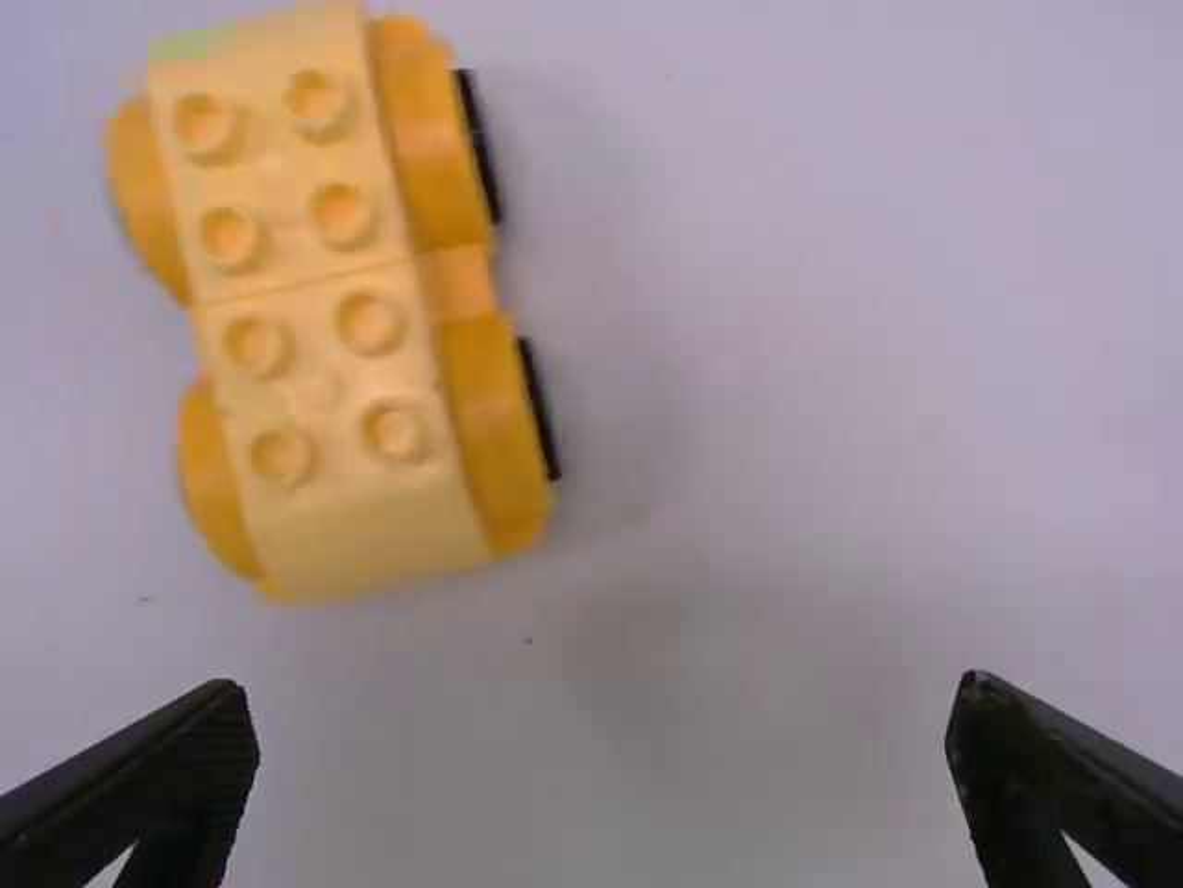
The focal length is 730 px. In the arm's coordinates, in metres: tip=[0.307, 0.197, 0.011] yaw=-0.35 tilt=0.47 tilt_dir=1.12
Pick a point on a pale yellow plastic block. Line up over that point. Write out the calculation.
Pale yellow plastic block: at (265, 119)
Where the gripper would land: (587, 632)
Error right in the picture ≈ -0.047 m
Error up in the picture ≈ 0.083 m
Picture right, in the arm's axes = (cos(yaw), sin(yaw)) = (cos(-0.35), sin(-0.35)) = (0.939, -0.343)
Picture up, in the arm's axes = (-sin(yaw), cos(yaw)) = (0.343, 0.939)
Move = error right · picture right + error up · picture up = -0.047 · (0.939, -0.343) + 0.083 · (0.343, 0.939) = (-0.016, 0.094) m
Target = tip + move = (0.307, 0.197) + (-0.016, 0.094) = (0.291, 0.291) m
Length of the move = √((-0.016)² + 0.094²) = 0.095 m
Already lined up (within 0.02 m)? 0.095 ≥ 0.02, so no
